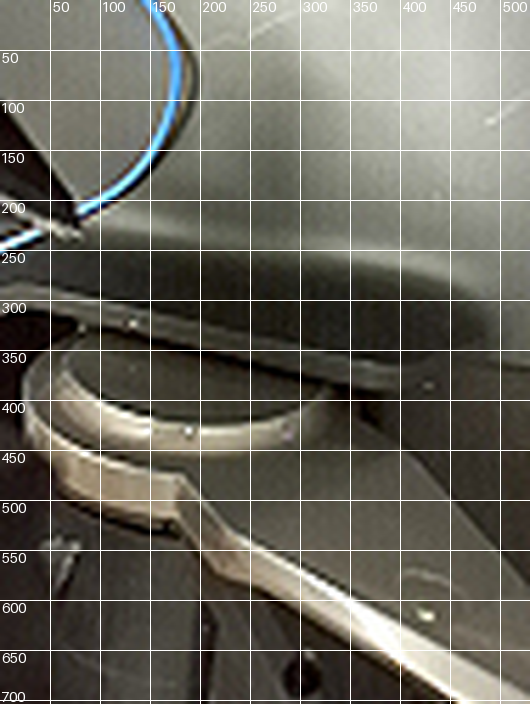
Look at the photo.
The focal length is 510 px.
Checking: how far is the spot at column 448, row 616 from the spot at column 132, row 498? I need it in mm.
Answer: They're about 89 mm apart.
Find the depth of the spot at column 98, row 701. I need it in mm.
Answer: Depth: 184 mm.
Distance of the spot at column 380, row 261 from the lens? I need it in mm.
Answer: 208 mm.
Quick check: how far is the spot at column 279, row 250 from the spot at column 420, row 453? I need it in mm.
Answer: roughly 137 mm
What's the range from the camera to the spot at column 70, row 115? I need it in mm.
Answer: Close to 200 mm.
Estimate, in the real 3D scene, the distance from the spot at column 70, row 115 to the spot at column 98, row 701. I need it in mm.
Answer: About 221 mm, straight-line.
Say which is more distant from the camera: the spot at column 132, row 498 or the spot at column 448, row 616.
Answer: The spot at column 132, row 498 is further.
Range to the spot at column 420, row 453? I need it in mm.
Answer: The camera is 274 mm from the spot at column 420, row 453.
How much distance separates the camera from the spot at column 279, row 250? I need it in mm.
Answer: It's roughly 211 mm from the lens.
